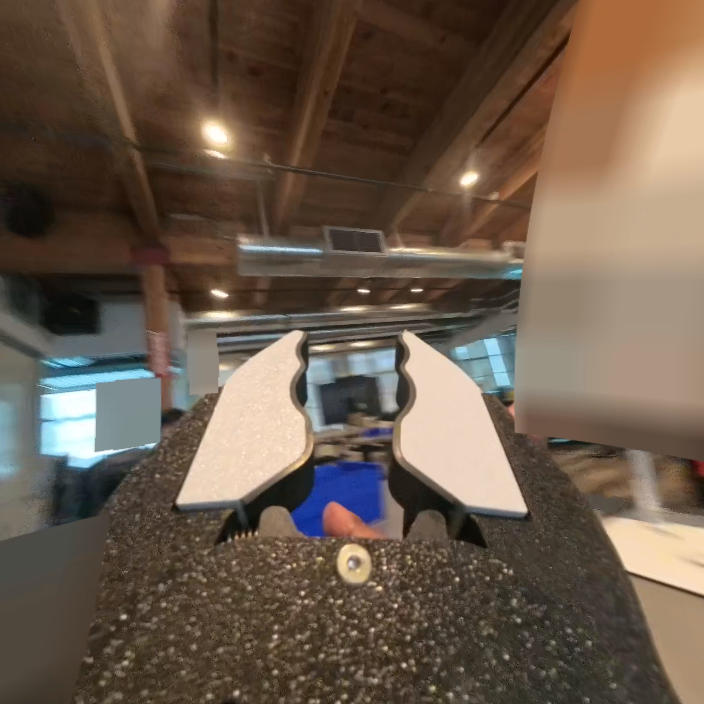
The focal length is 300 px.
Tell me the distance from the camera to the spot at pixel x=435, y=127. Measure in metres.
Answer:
2.71 metres
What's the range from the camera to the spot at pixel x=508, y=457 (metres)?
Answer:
0.07 metres
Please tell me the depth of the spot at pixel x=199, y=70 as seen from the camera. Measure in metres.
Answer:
2.03 metres
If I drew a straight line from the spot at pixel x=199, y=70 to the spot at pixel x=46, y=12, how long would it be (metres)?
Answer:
0.74 metres
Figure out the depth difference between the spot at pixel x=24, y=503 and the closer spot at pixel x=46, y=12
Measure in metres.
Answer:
1.34 metres
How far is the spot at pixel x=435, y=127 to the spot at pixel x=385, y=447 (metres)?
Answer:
3.26 metres
